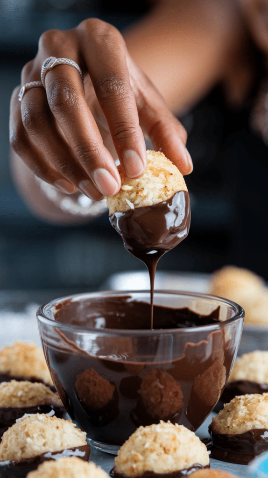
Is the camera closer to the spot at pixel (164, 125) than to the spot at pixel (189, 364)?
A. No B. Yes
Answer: A
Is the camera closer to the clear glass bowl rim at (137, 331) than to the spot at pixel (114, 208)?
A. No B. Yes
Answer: B
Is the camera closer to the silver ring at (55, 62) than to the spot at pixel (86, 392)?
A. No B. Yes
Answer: A
